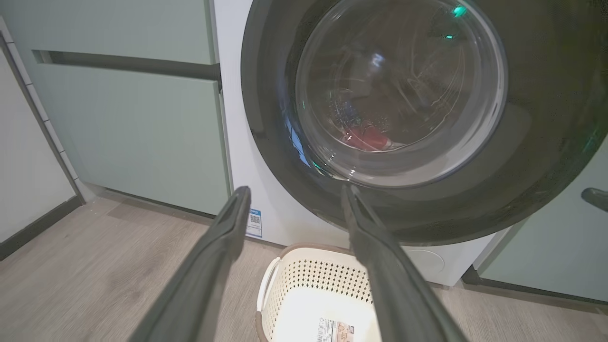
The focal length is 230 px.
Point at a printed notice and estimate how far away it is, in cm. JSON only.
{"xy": [334, 329], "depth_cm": 52.1}
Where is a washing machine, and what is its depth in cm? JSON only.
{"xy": [423, 100], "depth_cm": 39.5}
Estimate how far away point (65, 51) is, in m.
0.502
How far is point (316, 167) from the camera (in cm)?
48.5
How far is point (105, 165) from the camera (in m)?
0.711
